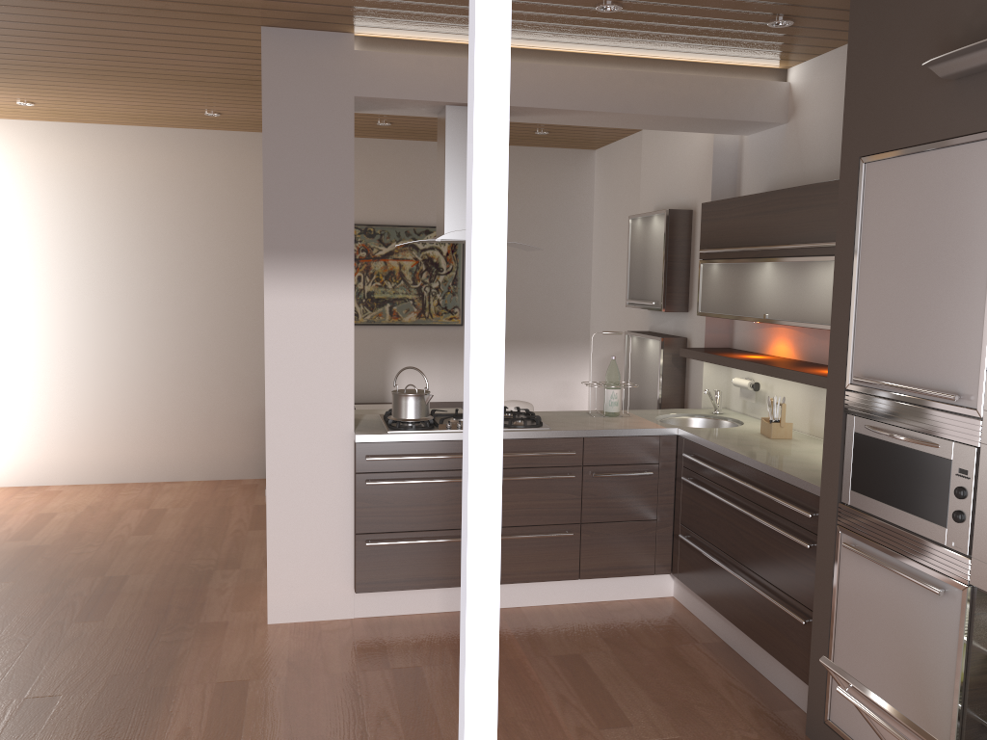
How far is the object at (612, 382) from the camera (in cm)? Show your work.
Edges: (613, 356), (612, 416)
Physical span ≈ 32.0 cm
Apparent span = √((613 - 612)² + (416 - 356)²) = 60 px
Focal length ≈ 850 px
Depth = focal length × physical span / apparent span = 850 × 32.0 / 60 = 453.3 cm
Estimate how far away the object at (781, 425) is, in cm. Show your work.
Edges: (776, 396), (776, 439)
Physical span ≈ 20.5 cm
Apparent span = 439 - 396 = 43 px
Depth = focal length × physical span / apparent span = 850 × 20.5 / 43 = 405.2 cm
